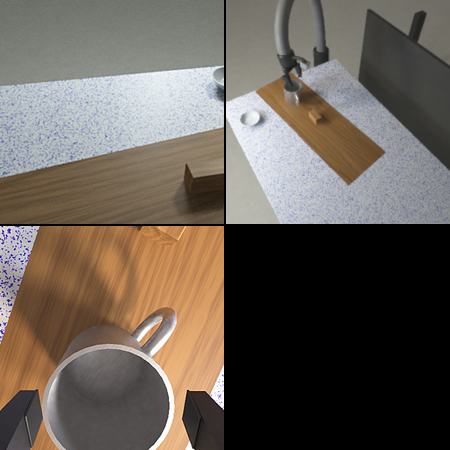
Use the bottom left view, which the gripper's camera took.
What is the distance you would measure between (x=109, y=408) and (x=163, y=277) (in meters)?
0.138

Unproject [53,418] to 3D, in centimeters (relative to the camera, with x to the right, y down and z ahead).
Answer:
(-3.9, 5.3, 15.3)

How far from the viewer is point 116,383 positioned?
0.757 feet

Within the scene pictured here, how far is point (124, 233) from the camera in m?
0.207

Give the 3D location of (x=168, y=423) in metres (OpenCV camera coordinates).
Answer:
(0.036, 0.054, 0.149)

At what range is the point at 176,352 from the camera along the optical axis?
9.14 inches

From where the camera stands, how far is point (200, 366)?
0.236 m

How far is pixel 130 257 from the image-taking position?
212 millimetres

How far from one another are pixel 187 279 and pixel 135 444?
15.3cm

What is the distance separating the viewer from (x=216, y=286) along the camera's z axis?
0.222m

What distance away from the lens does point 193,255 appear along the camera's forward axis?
21.4 cm

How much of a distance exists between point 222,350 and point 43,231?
210 mm

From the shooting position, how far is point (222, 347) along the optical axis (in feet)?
0.766

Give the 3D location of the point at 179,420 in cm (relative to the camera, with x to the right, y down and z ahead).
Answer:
(7.1, 8.7, 24.7)

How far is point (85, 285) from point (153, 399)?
11.9cm

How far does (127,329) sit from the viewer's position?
0.738 ft
